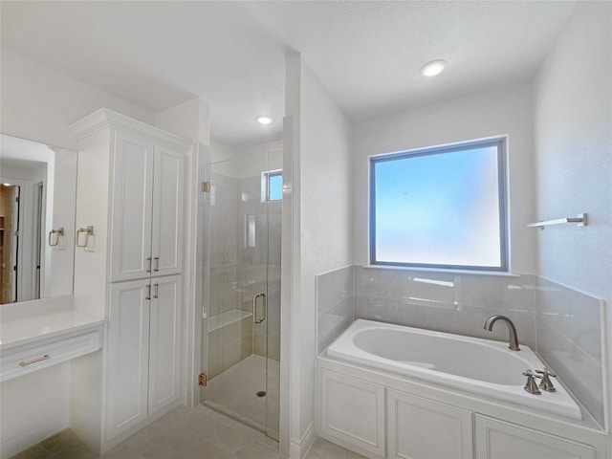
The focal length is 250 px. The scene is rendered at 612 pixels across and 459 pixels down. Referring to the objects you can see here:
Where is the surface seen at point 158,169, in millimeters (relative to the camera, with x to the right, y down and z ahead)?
(-1192, -482, 1983)

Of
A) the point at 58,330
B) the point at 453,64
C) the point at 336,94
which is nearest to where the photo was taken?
the point at 58,330

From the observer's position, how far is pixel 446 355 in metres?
2.10

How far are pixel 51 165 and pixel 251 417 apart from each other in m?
2.42

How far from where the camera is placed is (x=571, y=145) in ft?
4.50

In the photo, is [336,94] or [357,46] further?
[336,94]

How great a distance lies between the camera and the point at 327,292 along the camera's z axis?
2016 millimetres

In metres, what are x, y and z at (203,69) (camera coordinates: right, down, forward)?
(-0.76, -1.18, 1.81)

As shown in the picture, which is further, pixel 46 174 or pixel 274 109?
pixel 274 109

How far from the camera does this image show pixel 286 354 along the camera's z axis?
166cm

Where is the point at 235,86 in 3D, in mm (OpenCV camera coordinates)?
(-580, -1180, 2029)

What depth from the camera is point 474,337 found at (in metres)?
2.10

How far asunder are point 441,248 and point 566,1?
1735 mm

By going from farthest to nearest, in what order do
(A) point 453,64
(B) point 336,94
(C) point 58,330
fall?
(B) point 336,94
(A) point 453,64
(C) point 58,330

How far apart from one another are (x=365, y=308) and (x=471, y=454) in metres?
1.30

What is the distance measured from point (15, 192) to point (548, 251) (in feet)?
11.9

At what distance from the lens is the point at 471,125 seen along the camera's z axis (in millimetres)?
2145

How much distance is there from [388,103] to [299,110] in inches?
42.3

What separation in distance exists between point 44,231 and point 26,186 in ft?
1.07

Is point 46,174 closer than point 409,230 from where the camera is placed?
Yes

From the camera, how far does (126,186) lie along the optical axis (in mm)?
1781

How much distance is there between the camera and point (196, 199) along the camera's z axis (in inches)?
86.3

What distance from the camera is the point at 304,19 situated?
139cm
